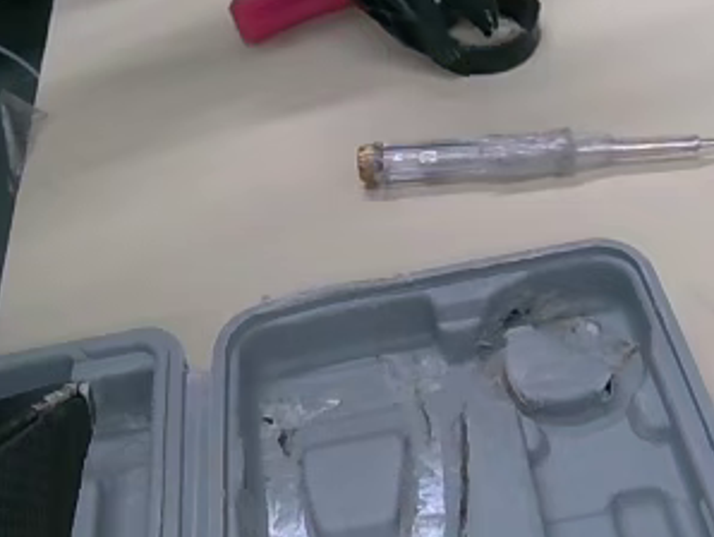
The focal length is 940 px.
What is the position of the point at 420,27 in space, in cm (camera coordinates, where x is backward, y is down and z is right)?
(-34.4, -8.6, 2.2)

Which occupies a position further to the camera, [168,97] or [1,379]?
[168,97]

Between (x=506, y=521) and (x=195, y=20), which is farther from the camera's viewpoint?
(x=195, y=20)

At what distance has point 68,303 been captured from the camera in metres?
0.308

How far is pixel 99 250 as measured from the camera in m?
0.324

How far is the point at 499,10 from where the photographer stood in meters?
0.363

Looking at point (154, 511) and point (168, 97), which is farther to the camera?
point (168, 97)

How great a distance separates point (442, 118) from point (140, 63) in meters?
0.143

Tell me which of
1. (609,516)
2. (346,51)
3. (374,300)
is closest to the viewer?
(609,516)

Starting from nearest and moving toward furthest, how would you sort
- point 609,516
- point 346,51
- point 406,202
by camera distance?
point 609,516 → point 406,202 → point 346,51

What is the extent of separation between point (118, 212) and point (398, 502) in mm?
164

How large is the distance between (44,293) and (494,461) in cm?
16.8

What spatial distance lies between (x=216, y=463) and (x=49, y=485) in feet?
0.511

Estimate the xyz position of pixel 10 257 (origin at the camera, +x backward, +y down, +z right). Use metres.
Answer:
(-0.331, -0.004, -0.124)

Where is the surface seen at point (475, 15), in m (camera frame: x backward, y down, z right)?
(-0.349, -0.091, 0.042)

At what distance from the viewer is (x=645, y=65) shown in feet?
1.114

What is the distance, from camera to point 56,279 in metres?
0.317

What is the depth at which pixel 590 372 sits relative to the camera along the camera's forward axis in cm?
24.1

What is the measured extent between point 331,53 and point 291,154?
6.1 centimetres

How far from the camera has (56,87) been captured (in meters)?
0.404

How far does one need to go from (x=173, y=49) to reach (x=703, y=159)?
22.4 cm

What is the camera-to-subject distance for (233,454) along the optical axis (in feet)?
0.793

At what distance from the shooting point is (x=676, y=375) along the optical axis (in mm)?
231
